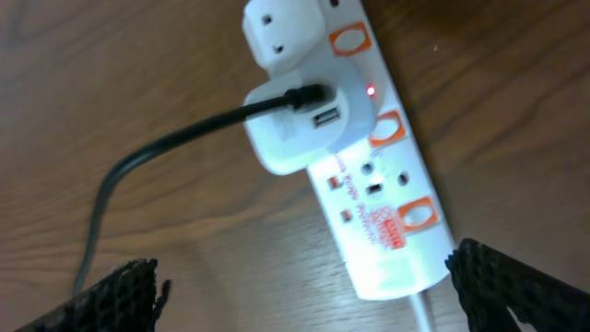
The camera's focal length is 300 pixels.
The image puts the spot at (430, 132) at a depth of 18cm.
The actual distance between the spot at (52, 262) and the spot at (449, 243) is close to 40cm.
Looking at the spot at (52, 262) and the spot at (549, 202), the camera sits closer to the spot at (549, 202).
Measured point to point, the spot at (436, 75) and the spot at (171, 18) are 19cm apart.
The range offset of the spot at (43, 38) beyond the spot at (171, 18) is 5cm.
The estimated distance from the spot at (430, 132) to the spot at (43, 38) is 34cm.
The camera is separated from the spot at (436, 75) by 18cm.
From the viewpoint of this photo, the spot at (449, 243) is 18cm away.
